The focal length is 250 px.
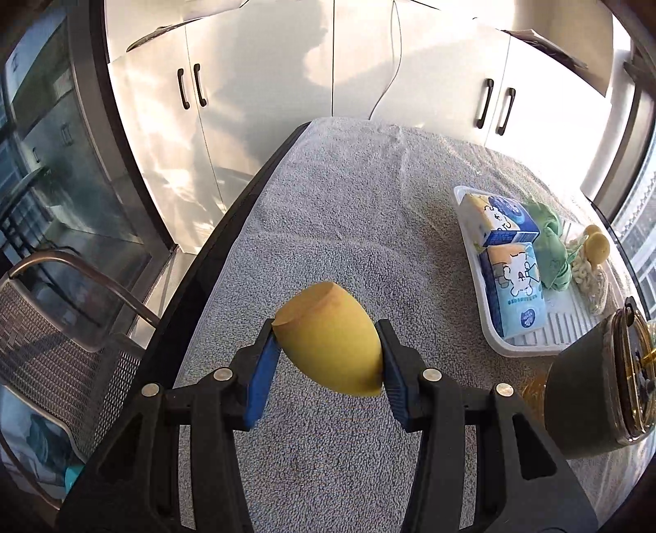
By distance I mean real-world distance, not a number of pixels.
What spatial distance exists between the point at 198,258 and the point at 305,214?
0.118 meters

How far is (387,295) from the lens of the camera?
199mm

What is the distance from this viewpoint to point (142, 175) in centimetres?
77.9

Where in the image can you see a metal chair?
[61, 328]

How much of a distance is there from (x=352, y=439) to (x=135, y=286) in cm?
119.7

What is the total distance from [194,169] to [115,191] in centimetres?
39.3

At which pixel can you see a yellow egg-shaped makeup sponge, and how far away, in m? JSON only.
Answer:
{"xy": [330, 338], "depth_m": 0.091}

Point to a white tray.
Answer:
[550, 332]

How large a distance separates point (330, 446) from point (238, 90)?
69.7 centimetres

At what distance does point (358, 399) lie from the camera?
14.6cm

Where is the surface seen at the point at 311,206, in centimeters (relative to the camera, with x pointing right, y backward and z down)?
(-1.5, -26.8, -6.0)

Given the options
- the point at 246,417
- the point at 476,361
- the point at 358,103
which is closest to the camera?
the point at 246,417

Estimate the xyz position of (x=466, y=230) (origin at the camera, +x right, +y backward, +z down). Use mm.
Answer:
(127, -202, -29)

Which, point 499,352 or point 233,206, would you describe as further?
point 233,206

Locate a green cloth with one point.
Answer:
[551,254]

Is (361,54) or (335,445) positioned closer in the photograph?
(335,445)

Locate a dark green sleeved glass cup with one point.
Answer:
(598,389)

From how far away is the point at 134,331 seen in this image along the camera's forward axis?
864 mm

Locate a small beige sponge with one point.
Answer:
(596, 245)

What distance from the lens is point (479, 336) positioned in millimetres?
172

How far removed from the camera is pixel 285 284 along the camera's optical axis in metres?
0.204

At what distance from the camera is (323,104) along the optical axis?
20.11 inches

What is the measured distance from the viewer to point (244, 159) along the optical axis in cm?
67.0
